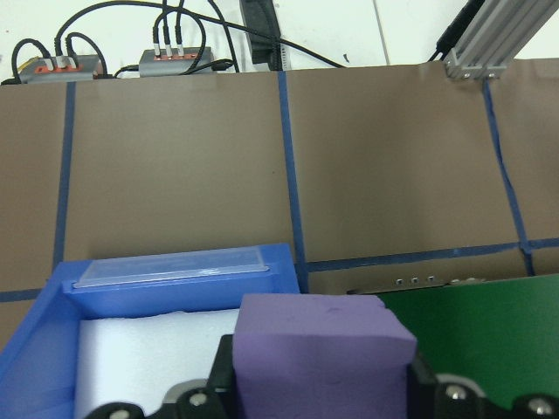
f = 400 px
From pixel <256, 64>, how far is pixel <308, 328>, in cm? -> About 47.9 cm.
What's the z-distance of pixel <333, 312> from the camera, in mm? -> 154 mm from the camera.
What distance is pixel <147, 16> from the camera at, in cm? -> It's roughly 55.5 cm from the lens.
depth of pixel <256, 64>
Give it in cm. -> 55.0 cm or so.
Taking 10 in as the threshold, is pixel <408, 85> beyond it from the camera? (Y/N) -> Y.
